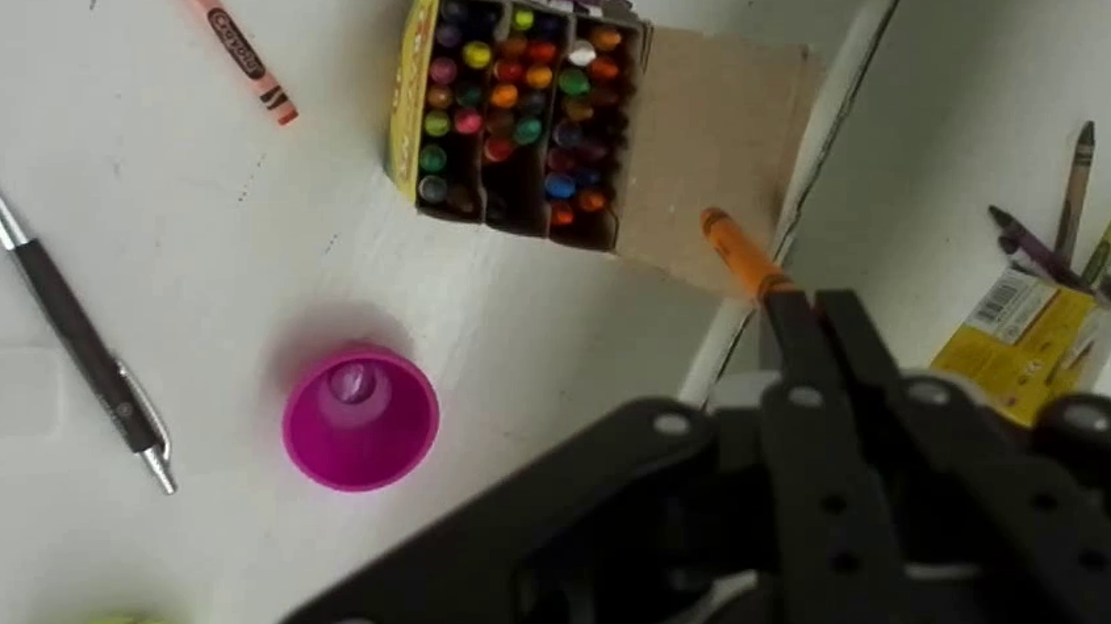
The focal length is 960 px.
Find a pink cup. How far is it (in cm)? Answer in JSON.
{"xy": [359, 418], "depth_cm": 40.7}
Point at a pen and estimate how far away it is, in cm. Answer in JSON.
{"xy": [78, 340], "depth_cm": 35.8}
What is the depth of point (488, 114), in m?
0.308
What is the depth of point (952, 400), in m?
0.125
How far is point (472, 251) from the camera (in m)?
0.414
